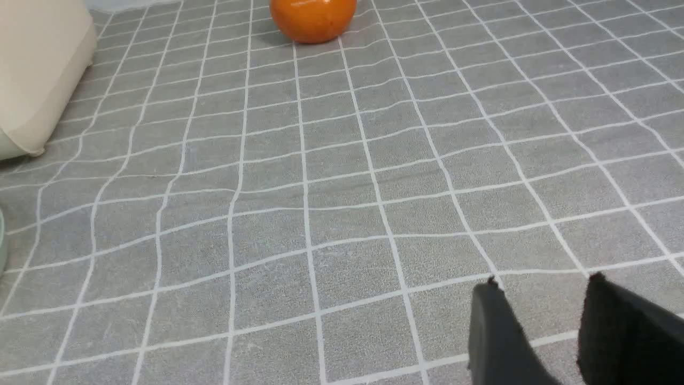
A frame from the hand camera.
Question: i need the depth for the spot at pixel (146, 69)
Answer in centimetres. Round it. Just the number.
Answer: 52

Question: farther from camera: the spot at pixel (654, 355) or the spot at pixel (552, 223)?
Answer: spot at pixel (552, 223)

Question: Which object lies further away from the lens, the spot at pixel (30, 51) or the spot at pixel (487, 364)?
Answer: spot at pixel (30, 51)

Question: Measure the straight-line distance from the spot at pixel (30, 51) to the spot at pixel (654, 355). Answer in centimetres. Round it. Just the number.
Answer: 47

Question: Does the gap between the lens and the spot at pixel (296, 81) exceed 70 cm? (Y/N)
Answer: N.

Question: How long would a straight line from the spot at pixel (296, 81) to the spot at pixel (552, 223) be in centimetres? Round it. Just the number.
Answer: 27

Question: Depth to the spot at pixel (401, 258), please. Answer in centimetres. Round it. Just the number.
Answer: 28

